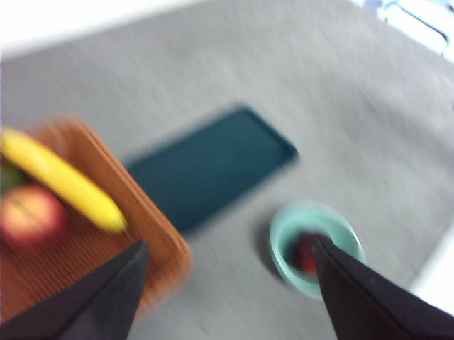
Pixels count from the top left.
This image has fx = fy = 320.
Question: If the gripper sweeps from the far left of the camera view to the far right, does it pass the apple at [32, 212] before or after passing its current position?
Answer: before

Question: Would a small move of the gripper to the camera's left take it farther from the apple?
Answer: no

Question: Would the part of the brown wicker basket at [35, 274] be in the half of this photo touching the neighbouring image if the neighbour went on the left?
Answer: yes

